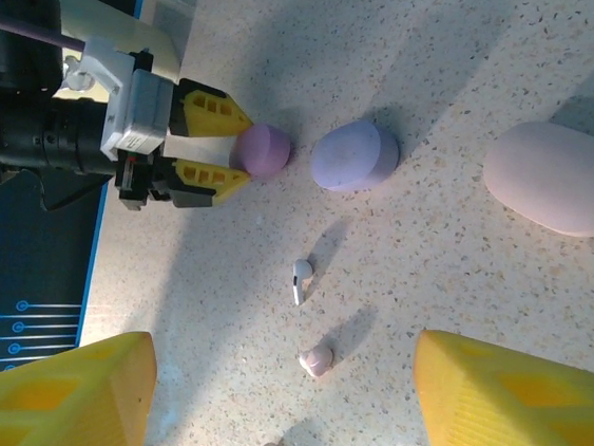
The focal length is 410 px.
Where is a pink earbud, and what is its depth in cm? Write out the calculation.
Position in the image: (315, 360)
Edge pixels: (303, 368), (333, 353)
Size in the image = √((333 - 303)² + (368 - 353)²) = 34 px
Physical size ≈ 2.3 cm
Distance = focal length · physical size / size in the image = 410 · 2.3 / 34 = 27.7 cm
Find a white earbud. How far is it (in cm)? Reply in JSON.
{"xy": [302, 268], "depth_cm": 29.9}
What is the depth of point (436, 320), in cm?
22.5
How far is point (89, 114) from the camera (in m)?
0.306
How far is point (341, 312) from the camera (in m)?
0.278
